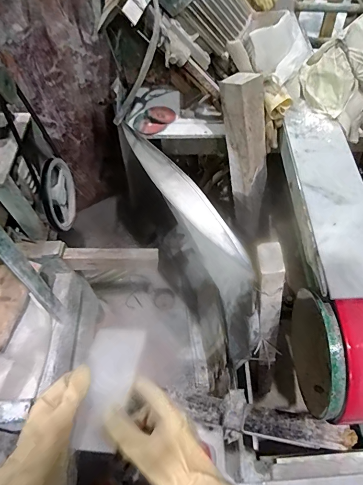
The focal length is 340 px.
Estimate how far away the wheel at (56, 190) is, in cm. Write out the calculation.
Opposite edges: (57, 157), (59, 231)
Real size ~ 21.8 cm
Size in pixels = sqrt((59 - 57)**2 + (231 - 157)**2) = 74 px
Distance from the camera = focal length * real size / size in pixels = 340 * 21.8 / 74 = 100.2 cm
